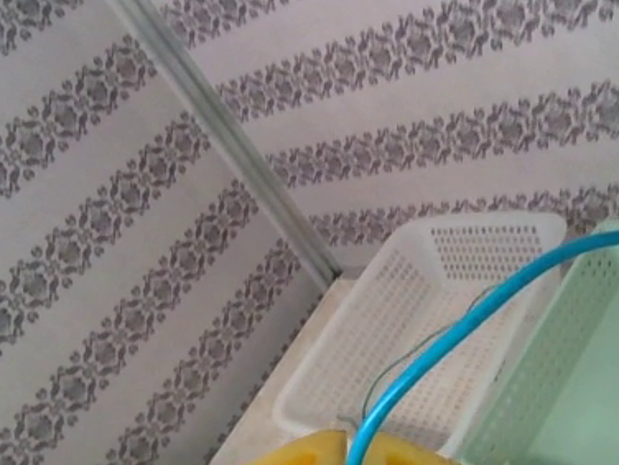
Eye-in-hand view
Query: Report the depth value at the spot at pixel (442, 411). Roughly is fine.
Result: ~75 cm
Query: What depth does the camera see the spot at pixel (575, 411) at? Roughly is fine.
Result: ~65 cm
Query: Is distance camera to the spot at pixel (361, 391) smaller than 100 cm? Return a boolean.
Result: true
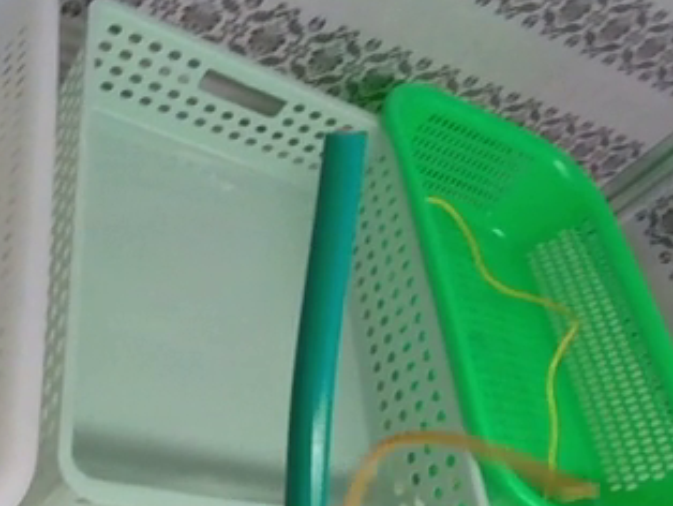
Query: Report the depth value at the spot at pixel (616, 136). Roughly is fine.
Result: ~92 cm
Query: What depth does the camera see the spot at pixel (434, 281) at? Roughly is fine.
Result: ~57 cm
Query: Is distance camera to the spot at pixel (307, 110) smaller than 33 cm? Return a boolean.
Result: false
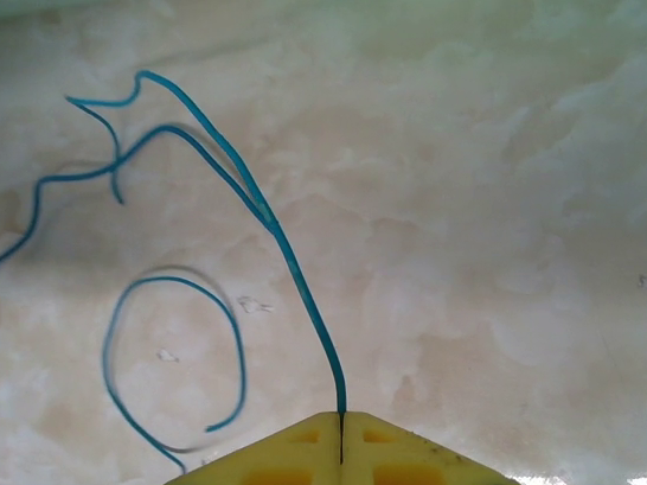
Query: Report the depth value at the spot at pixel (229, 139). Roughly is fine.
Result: ~21 cm
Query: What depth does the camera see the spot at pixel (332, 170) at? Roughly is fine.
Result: ~20 cm
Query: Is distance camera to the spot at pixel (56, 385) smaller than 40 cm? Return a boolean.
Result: true
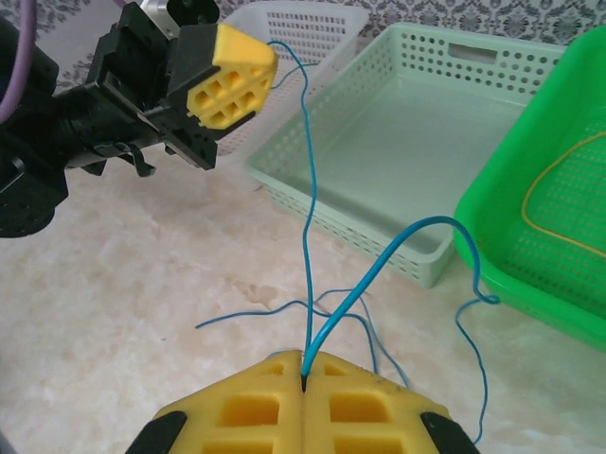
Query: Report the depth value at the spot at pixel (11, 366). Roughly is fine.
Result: ~47 cm
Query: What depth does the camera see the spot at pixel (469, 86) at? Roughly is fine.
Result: ~53 cm
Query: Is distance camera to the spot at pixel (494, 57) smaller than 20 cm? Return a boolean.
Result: false
